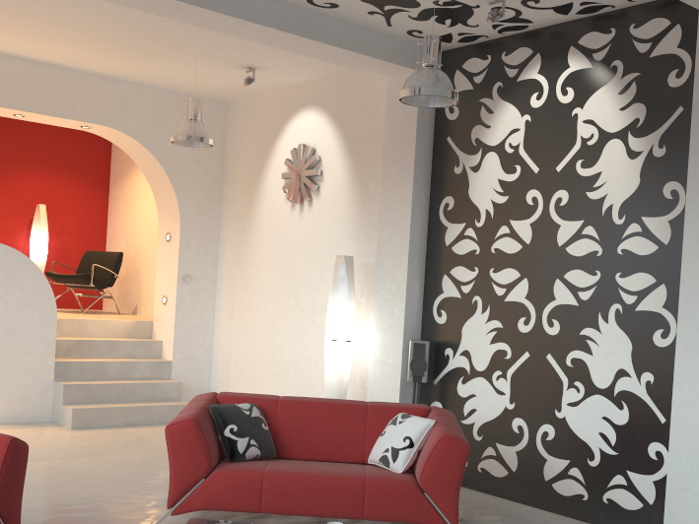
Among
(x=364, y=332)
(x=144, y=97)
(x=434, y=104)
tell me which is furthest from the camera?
(x=144, y=97)

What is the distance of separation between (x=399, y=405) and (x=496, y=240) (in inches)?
64.1

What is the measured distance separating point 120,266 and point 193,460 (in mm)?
6476

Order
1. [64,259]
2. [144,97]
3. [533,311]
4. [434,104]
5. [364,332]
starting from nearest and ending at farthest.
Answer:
[434,104] < [533,311] < [364,332] < [144,97] < [64,259]

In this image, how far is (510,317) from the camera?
6537mm

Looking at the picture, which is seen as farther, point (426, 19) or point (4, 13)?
point (4, 13)

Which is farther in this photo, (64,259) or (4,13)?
(64,259)

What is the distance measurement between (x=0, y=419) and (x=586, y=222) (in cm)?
573

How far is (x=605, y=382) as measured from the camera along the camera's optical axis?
5.86m

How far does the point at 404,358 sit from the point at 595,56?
8.96 feet

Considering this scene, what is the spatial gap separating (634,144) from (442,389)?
2441mm

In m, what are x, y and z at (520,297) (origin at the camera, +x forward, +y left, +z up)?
(6.48, -1.26, -0.27)

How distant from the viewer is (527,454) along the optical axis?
249 inches

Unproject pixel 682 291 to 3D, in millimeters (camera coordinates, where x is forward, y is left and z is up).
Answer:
(5275, -2009, -176)

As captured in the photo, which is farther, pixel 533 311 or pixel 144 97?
pixel 144 97

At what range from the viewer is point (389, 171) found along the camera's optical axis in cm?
739

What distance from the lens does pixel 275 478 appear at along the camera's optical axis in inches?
198

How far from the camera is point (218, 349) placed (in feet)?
31.8

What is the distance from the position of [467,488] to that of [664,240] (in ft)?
8.05

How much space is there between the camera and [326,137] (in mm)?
8430

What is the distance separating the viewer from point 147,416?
8.73m

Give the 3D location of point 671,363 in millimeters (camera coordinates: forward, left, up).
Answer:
(5506, -2038, -645)

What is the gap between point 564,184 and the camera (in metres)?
6.25
